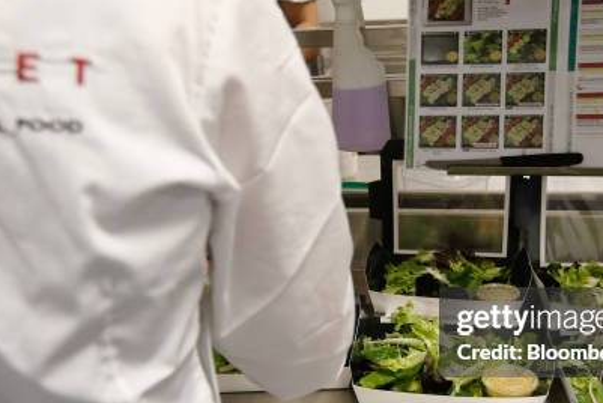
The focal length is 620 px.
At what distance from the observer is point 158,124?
1.55 feet

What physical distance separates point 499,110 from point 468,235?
0.88ft

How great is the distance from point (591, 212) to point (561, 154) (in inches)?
7.4

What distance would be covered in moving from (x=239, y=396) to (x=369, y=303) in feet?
0.92

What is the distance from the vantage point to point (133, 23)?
0.46 m

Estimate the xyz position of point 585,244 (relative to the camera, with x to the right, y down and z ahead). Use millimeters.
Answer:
(532, 80, 1108)

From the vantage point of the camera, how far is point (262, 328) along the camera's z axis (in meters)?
0.63

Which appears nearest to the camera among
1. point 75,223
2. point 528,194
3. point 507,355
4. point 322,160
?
point 75,223

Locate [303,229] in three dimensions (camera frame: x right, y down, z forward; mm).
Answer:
(2, 26, 575)

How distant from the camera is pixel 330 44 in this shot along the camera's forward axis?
1.30 metres

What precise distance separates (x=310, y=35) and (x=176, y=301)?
2.89 feet

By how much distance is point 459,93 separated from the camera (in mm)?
1017

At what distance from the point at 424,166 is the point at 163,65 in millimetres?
672

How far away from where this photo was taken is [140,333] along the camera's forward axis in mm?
522

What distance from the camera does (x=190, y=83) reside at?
48 centimetres

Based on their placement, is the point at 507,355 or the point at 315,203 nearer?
the point at 315,203

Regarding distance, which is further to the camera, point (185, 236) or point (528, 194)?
point (528, 194)

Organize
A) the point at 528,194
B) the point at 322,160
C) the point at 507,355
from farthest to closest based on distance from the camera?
the point at 528,194 → the point at 507,355 → the point at 322,160

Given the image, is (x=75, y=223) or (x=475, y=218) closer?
(x=75, y=223)

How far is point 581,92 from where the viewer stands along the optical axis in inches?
38.2

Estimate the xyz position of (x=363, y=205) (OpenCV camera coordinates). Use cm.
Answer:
(13, 1, 131)

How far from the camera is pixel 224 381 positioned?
1.00 metres

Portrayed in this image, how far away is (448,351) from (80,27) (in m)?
0.70
